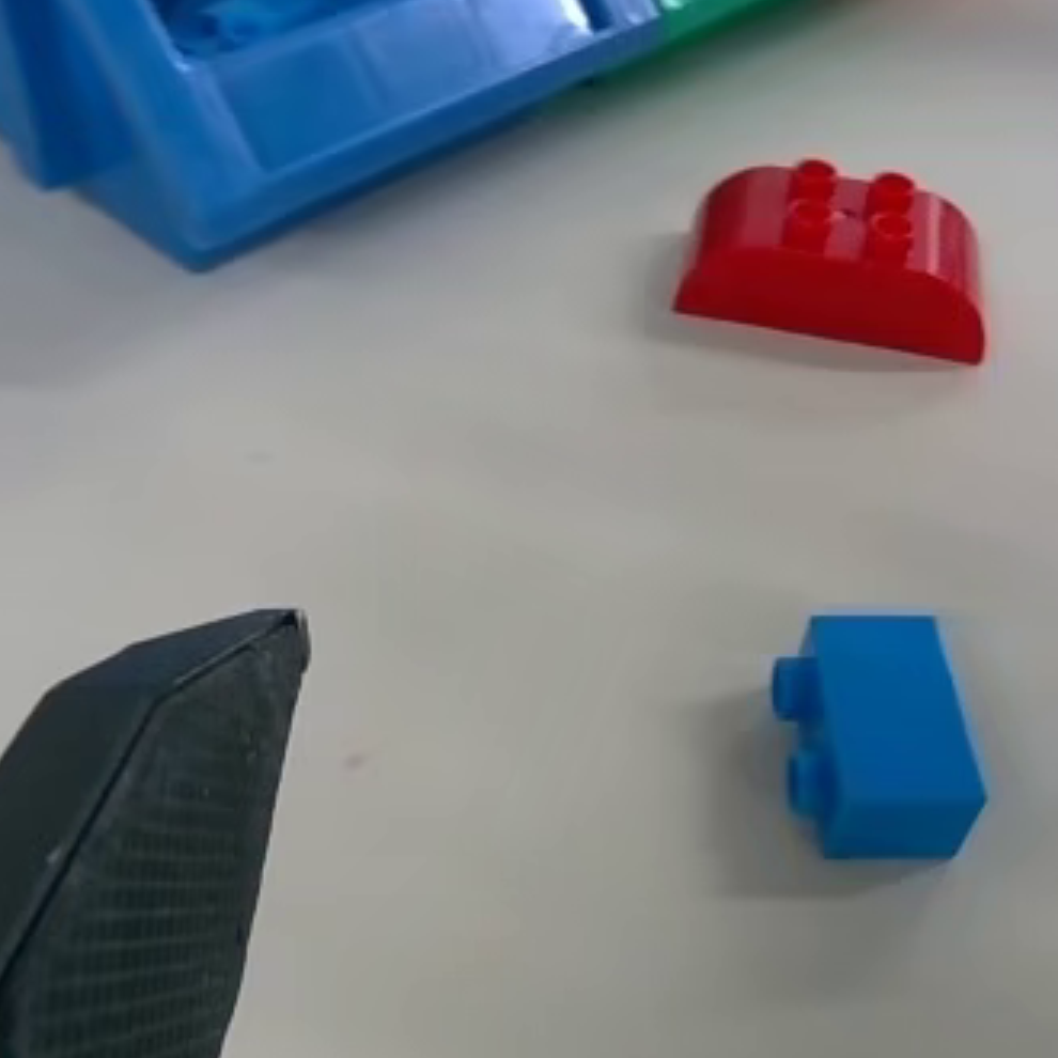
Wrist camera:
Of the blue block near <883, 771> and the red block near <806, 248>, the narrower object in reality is the blue block.
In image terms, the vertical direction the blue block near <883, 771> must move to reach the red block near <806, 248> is up.
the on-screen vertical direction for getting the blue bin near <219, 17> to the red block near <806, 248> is down
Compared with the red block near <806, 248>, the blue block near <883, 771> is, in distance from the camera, closer.
